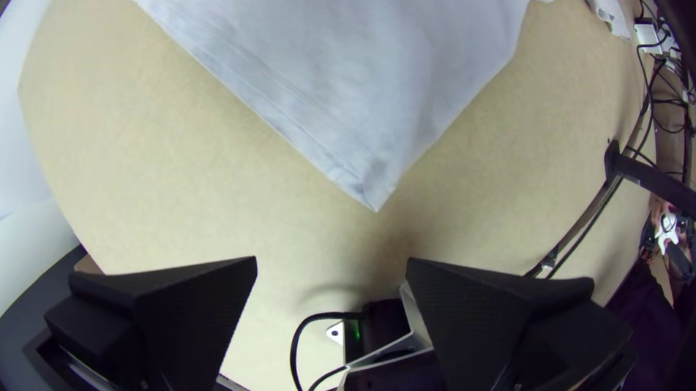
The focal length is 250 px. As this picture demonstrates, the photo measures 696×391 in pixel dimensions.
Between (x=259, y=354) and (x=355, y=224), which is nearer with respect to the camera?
(x=355, y=224)

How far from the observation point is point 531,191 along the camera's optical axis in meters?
0.191

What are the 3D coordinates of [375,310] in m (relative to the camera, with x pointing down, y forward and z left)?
(0.102, 0.207, -0.026)

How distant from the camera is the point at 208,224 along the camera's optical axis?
18.5cm

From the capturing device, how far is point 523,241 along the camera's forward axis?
20.9 centimetres

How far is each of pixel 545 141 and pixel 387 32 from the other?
169mm

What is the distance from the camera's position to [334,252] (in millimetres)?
199

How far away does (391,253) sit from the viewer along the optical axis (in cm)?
20.2

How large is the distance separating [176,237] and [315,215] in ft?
0.433

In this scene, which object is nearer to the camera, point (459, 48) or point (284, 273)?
point (459, 48)

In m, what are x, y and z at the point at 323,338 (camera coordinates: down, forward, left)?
(0.149, 0.234, 0.024)

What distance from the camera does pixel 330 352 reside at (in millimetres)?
243

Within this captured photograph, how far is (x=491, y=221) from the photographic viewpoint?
0.651 ft

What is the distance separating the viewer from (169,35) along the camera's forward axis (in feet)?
0.430

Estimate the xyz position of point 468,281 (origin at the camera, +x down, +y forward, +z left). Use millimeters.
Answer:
(25, 65, -36)

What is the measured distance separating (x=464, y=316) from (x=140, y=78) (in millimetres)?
258

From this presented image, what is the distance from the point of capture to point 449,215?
0.194m

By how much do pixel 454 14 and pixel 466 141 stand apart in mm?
101

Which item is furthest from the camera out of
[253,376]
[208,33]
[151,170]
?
[253,376]

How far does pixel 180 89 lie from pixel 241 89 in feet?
0.173

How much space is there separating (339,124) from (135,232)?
22.2 centimetres

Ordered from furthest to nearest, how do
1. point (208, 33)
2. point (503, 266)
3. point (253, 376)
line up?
point (253, 376) → point (503, 266) → point (208, 33)
